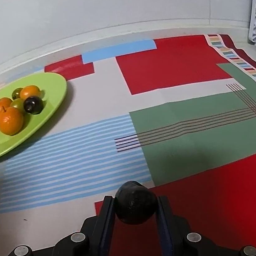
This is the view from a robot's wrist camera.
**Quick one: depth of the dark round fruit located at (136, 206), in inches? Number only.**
4.0

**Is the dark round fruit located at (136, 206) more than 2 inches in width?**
nope

